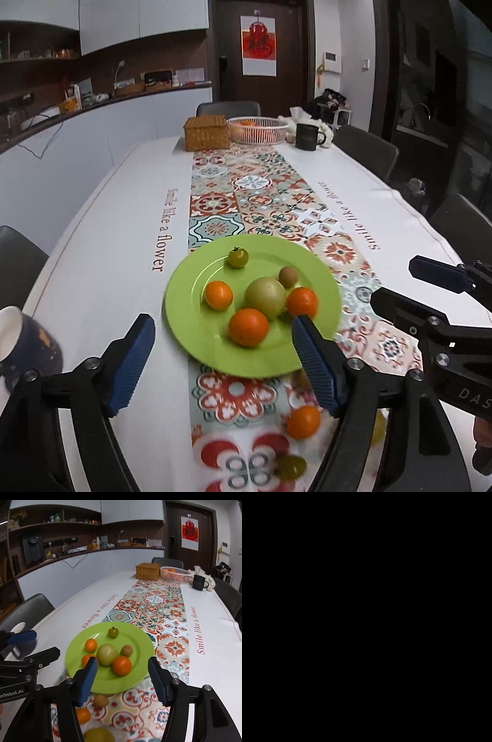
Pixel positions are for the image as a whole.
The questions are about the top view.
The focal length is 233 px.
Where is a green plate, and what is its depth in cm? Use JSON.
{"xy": [188, 326], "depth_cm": 25.2}
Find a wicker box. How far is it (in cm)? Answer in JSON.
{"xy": [206, 133], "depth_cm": 72.2}
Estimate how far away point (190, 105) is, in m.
1.502
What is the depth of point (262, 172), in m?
0.595
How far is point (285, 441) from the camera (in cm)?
16.5
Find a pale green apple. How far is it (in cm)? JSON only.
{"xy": [265, 297], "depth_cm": 24.5}
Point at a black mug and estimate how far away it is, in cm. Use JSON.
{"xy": [307, 137], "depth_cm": 72.6}
